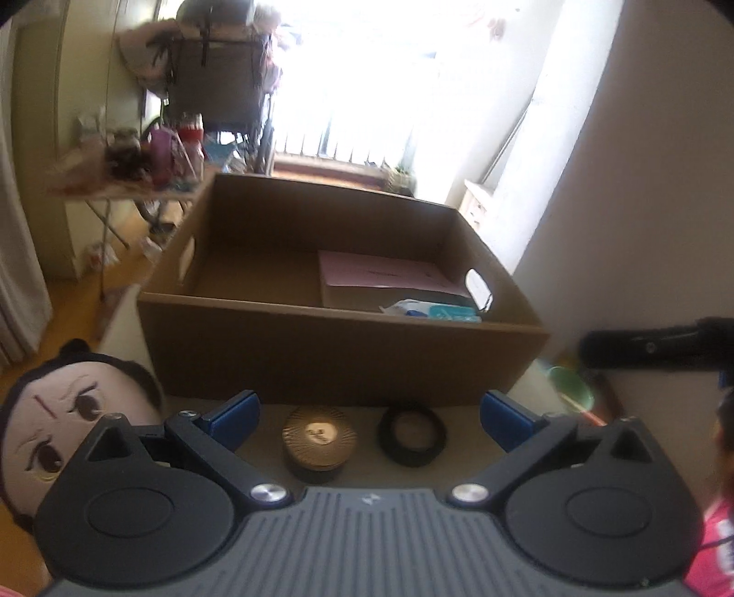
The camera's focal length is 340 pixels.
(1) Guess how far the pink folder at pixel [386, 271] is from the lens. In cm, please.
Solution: Maybe 54.8 centimetres.
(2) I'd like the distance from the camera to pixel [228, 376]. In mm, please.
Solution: I'd estimate 308 millimetres.
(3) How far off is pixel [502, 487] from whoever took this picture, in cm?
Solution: Around 6.6 centimetres.
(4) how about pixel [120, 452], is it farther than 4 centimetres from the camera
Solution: yes
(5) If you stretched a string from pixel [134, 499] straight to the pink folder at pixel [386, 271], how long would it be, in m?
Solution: Looks like 0.514 metres.
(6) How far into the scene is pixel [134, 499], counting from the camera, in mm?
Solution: About 52 millimetres from the camera.
